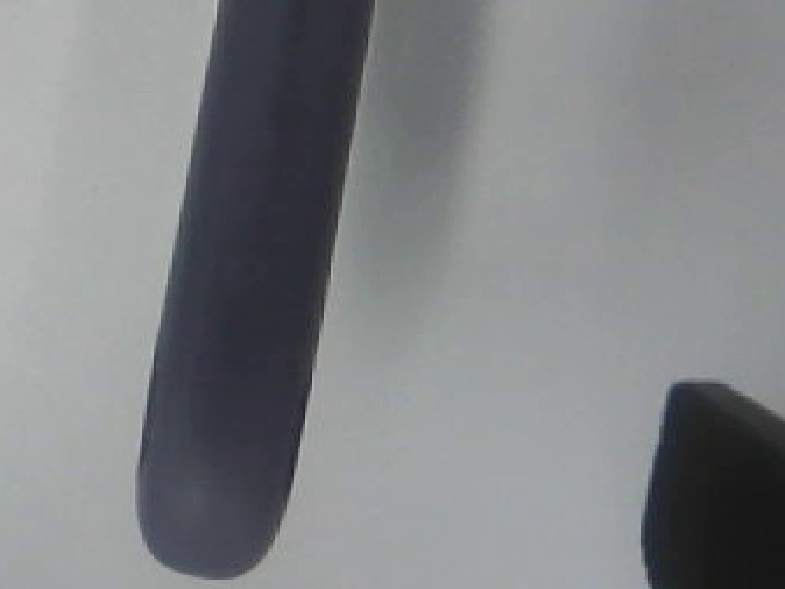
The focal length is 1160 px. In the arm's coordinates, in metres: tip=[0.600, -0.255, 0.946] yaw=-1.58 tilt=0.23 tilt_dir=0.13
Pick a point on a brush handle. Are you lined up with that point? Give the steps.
Brush handle: pixel (248, 280)
Where the gripper would land: (235, 289)
Gap right in the image: about 0.002 m
Gap up in the image: about 0.001 m
Image right, in the arm's axes = (cos(yaw), sin(yaw)) = (cos(-1.58), sin(-1.58)) = (-0.009, -1.000)
Image up, in the arm's axes = (-sin(yaw), cos(yaw)) = (1.000, -0.009)
Move = gap right * image right + gap up * image up = 0.002 * (-0.009, -1.000) + 0.001 * (1.000, -0.009) = (0.001, -0.002) m
New position = tip + move = (0.600, -0.255) + (0.001, -0.002) = (0.601, -0.257) m
Distance to move = sqrt(0.001^2 + (-0.002)^2) = 0.002 m
Lined up (within 0.02 m)? 0.002 < 0.02, so yes
